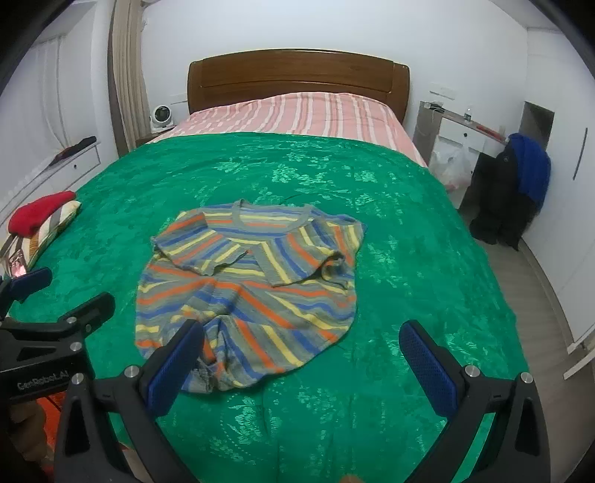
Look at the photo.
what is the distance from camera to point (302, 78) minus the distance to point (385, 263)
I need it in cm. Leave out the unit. 91.9
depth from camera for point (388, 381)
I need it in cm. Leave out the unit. 24.2
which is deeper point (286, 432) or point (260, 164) point (260, 164)
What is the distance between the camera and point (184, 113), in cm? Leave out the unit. 159.3
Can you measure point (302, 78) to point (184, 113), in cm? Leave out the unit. 111.3
